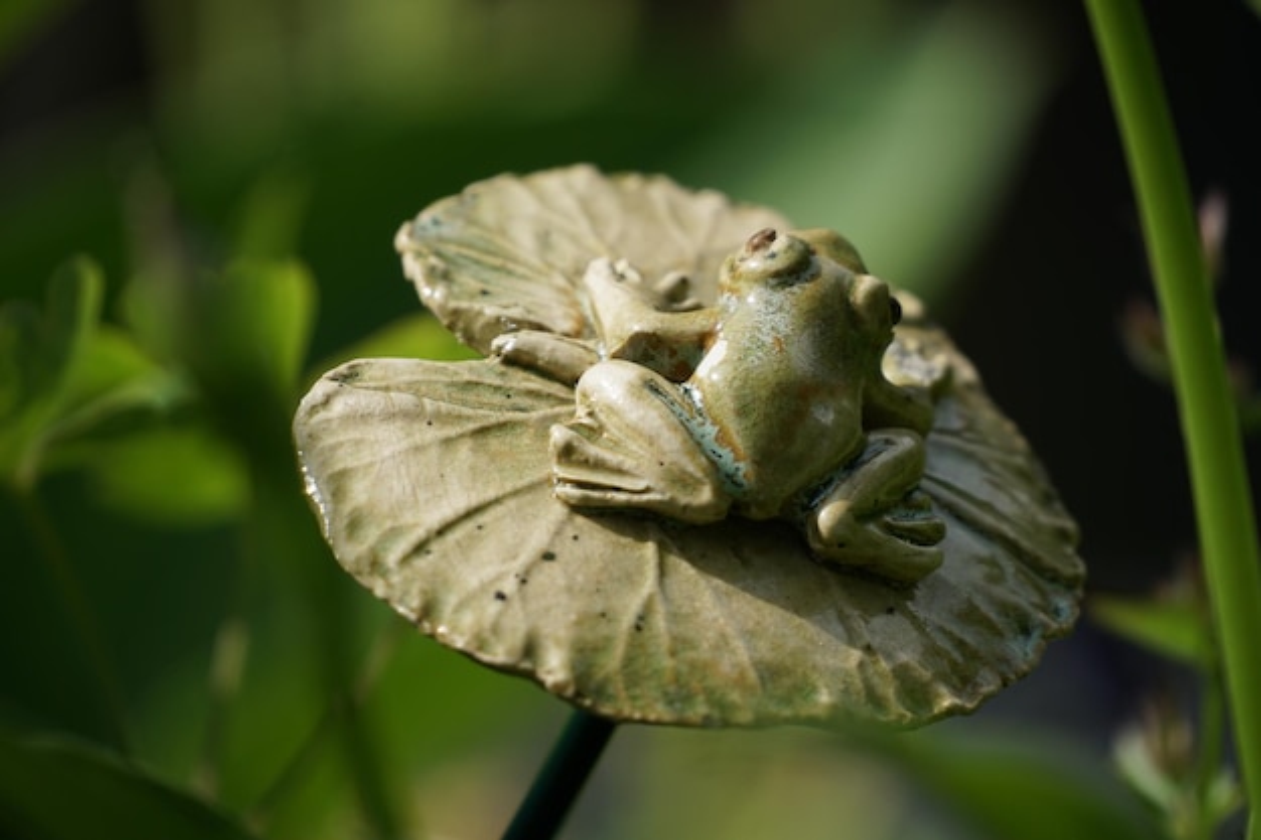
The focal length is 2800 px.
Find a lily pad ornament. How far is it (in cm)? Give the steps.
Position in the image: (687, 468)
Edges: (343, 365), (1074, 595)
Size in pixels = √((1074 − 343)² + (595 − 365)²) = 766 px
Physical size ≈ 10.2 cm
Depth = focal length × physical size / size in pixels = 2800 × 10.2 / 766 = 37.3 cm
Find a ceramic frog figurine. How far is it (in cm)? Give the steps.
Position in the image: (750, 403)
Edges: (500, 339), (923, 460)
Size in pixels = √((923 − 500)² + (460 − 339)²) = 440 px
Physical size ≈ 5.9 cm
Depth = focal length × physical size / size in pixels = 2800 × 5.9 / 440 = 37.5 cm
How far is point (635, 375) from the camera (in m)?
0.374
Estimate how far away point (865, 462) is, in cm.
37.8
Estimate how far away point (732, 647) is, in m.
0.353
